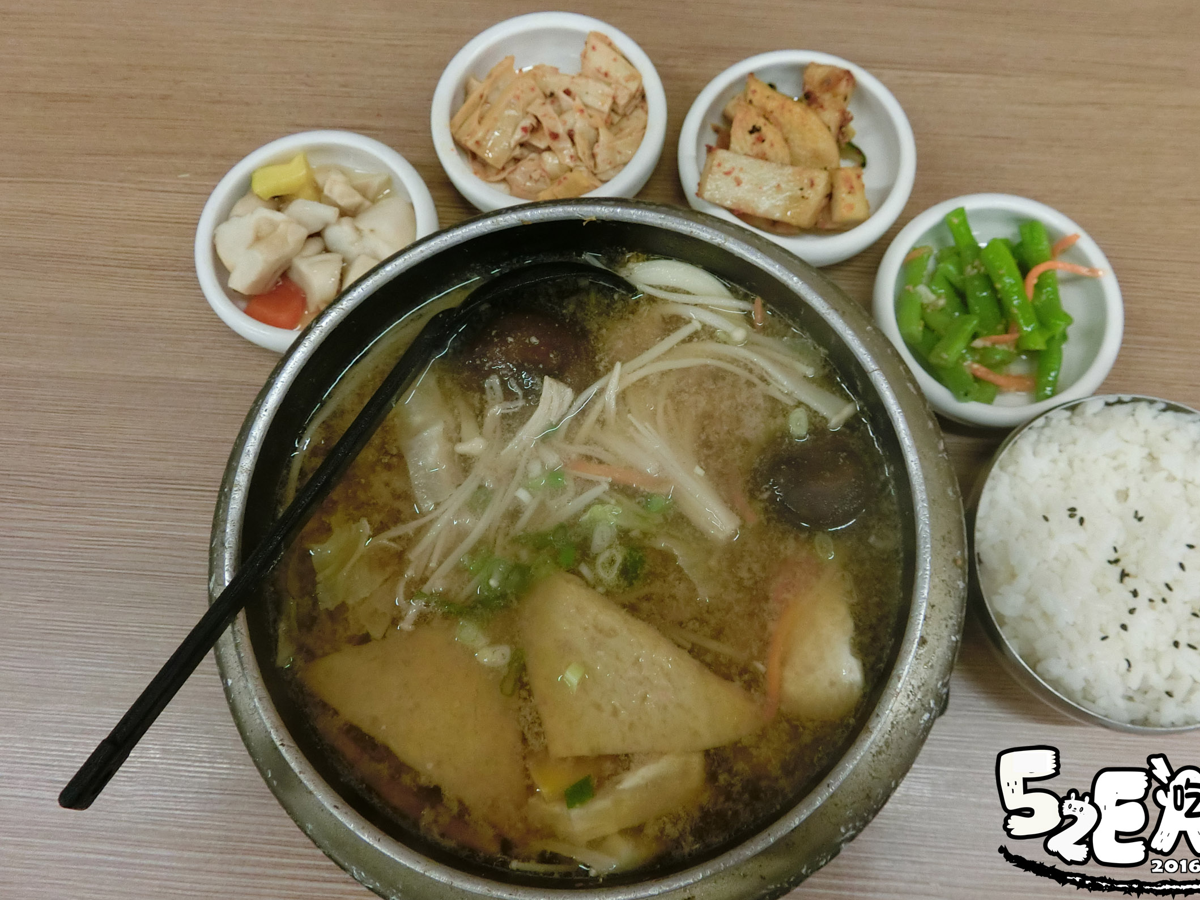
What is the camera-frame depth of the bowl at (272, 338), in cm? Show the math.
Opposite edges: (211, 307), (401, 155)
Real span parallel to the image plane ≈ 9.8 cm
Span in pixels = √((401 - 211)² + (307 - 155)²) = 243 px
Focal length ≈ 980 px
Depth = focal length × real span / span in pixels = 980 × 9.8 / 243 = 39.5 cm
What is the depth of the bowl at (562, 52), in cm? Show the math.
Opposite edges: (431, 110), (667, 110)
Real span parallel to the image plane ≈ 9.8 cm
Span in pixels = 667 - 431 = 236 px
Depth = focal length × real span / span in pixels = 980 × 9.8 / 236 = 40.7 cm
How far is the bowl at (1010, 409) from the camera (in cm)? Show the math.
Opposite edges: (873, 310), (1124, 310)
Real span parallel to the image plane ≈ 9.9 cm
Span in pixels = 1124 - 873 = 251 px
Depth = focal length × real span / span in pixels = 980 × 9.9 / 251 = 38.7 cm
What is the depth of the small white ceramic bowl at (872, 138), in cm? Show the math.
Opposite edges: (677, 158), (916, 157)
Real span parallel to the image plane ≈ 9.9 cm
Span in pixels = √((916 - 677)² + (158 - 157)²) = 239 px
Depth = focal length × real span / span in pixels = 980 × 9.9 / 239 = 40.6 cm
